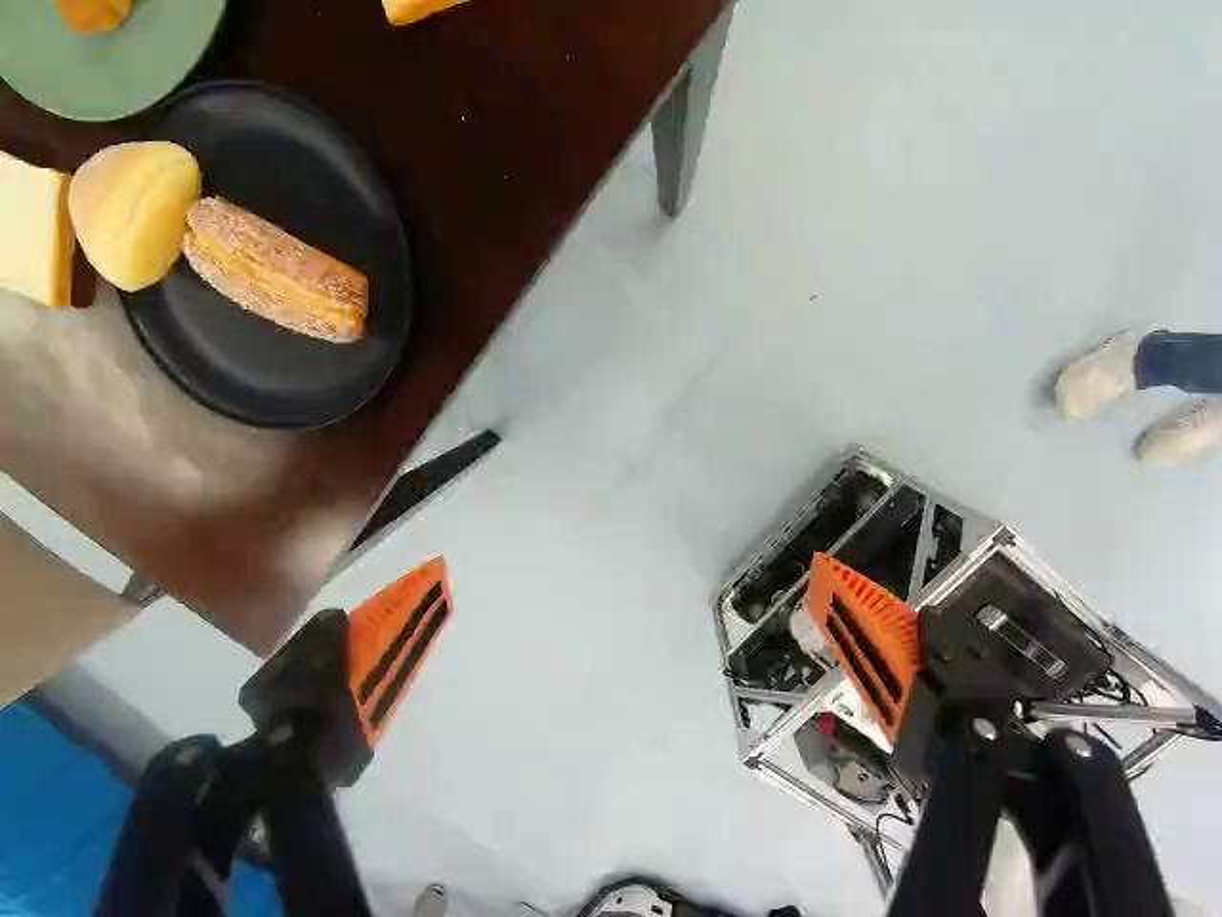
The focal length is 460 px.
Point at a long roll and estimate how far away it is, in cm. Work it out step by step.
Position in the image: (279, 272)
Endpoints: (254, 313), (295, 237)
Apparent size = sqrt((295 - 254)^2 + (313 - 237)^2) = 86 px
Physical size: about 6.3 cm
Depth = focal length * physical size / apparent size = 460 * 6.3 / 86 = 33.7 cm
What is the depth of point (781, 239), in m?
1.017
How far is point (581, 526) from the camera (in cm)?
125.3
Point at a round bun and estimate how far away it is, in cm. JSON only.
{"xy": [132, 216], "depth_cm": 31.2}
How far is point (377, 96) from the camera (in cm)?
33.2
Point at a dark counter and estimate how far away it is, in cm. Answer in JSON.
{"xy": [505, 115], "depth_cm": 33.2}
